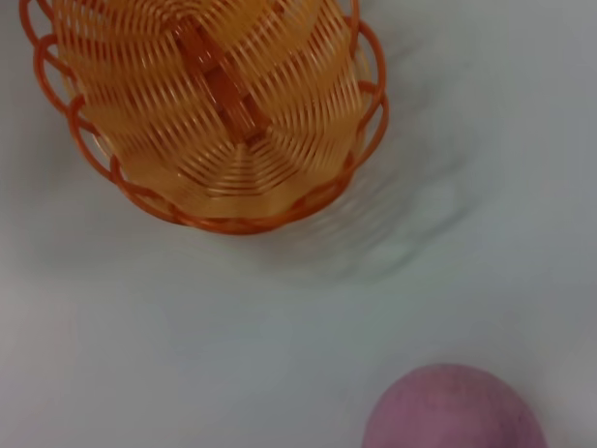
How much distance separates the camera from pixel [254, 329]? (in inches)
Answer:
It's about 9.1 in away.
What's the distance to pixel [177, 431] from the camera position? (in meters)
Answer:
It's 0.221 m away.
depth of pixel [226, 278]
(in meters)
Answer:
Depth: 0.240 m.
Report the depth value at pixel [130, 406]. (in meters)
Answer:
Pixel [130, 406] sits about 0.226 m away.
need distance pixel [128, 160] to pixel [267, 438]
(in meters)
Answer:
The distance is about 0.119 m.
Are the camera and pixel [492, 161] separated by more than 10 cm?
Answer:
Yes.
